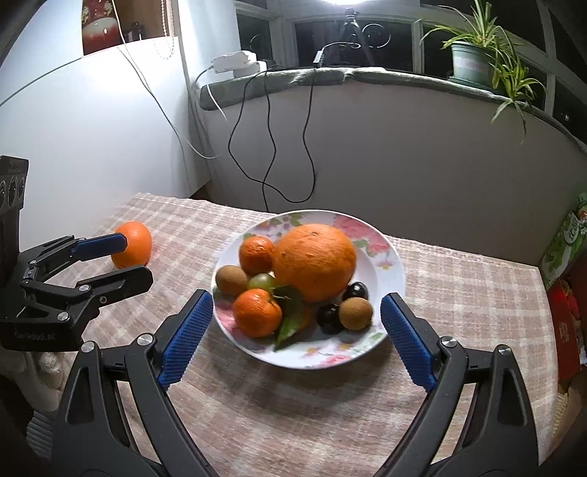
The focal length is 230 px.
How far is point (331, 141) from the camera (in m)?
0.500
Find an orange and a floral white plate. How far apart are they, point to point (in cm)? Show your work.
Orange: at (314, 257), depth ≈ 17.0 cm
Floral white plate: at (314, 350), depth ≈ 15.2 cm
Offset in the image plane ≈ 6.9 cm
Depth offset = 17.0 - 15.2 = 1.8 cm
Straight-line distance = √(offset in the image plane² + depth offset²) = √(6.9² + 1.8²) = 7.1 cm
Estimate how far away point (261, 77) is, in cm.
44.9
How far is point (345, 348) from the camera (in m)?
0.147
